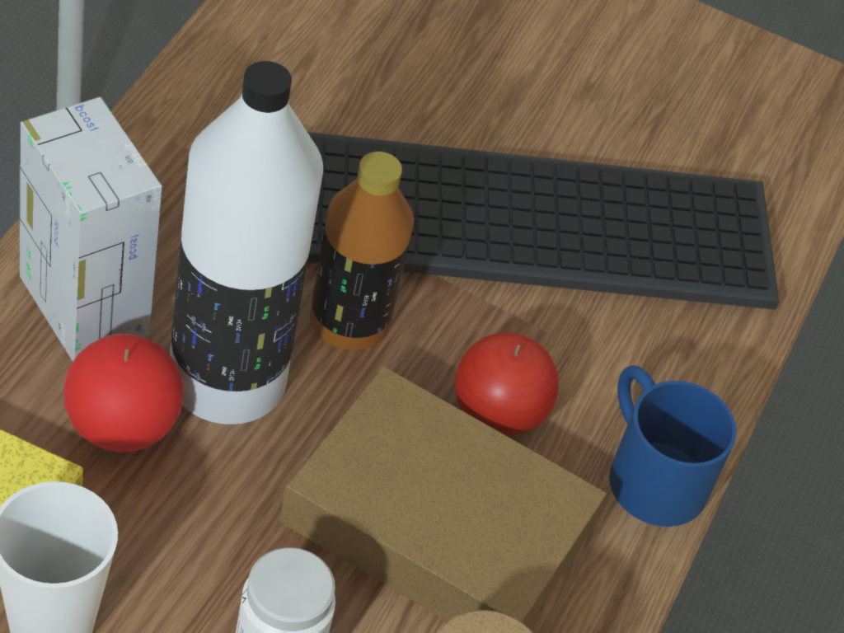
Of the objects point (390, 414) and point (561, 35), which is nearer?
point (390, 414)

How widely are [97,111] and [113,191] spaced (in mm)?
75

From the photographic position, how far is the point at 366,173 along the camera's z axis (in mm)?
1456

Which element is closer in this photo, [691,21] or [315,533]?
[315,533]

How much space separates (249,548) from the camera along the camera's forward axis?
1.450 m

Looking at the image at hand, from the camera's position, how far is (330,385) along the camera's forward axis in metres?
1.549

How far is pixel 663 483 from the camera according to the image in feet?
4.843

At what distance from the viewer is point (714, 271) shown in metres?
1.658

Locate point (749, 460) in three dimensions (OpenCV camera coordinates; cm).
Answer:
(38.5, 16.9, 244.3)

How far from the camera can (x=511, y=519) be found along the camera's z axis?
56.82 inches

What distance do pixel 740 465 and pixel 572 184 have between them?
2.733 ft

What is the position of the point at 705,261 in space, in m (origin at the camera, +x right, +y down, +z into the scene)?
(0.227, -0.044, 1.663)

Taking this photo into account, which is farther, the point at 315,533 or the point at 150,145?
the point at 150,145

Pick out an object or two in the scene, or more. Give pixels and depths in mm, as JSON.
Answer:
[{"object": "mug", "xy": [679, 436], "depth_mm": 1547}, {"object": "jar", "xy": [288, 594], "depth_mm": 1314}]

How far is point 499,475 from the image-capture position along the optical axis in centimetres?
146.5

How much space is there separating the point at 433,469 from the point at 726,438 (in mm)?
215

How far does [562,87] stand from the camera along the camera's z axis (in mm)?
1788

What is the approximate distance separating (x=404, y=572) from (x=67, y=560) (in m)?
0.228
